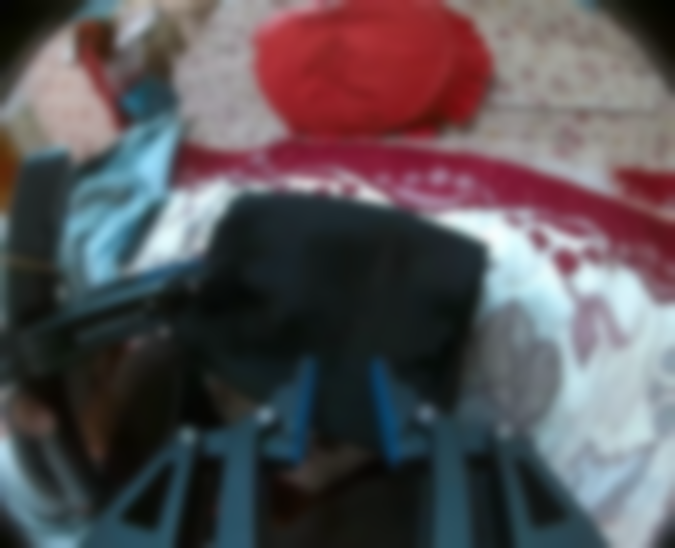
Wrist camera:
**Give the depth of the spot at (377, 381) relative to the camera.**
About 10.5 centimeters

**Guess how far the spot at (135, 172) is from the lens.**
About 40.4 centimeters

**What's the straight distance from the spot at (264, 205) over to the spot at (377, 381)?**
About 14.8 centimeters

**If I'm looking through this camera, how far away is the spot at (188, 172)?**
About 47.2 centimeters

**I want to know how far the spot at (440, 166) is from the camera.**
About 24.0 centimeters

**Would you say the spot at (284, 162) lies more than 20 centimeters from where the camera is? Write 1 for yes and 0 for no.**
1

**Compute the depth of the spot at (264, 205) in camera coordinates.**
About 18.1 centimeters

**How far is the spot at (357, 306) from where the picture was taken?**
About 14.0 centimeters

